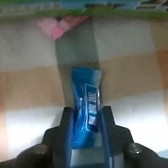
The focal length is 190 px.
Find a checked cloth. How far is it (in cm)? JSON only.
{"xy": [10, 67], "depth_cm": 12.8}
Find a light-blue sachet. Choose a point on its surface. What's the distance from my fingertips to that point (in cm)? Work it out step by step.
Where the fingertips would meet: pixel (85, 111), depth ≈ 13.1 cm
Light-blue sachet: pixel (84, 86), depth ≈ 12.1 cm
Forward = object depth − fingertip depth = 12.1 − 13.1 = -1.0 cm
Right of the fingertips ≈ 0.0 cm
Down from the fingertips ≈ -1.9 cm
Straight-line distance = √(forward² + right² + down²) = √((-1.0)² + 0.0² + (-1.9)²) = 2.1 cm
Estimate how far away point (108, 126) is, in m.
0.10
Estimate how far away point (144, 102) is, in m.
0.12
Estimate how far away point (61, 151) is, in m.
0.08
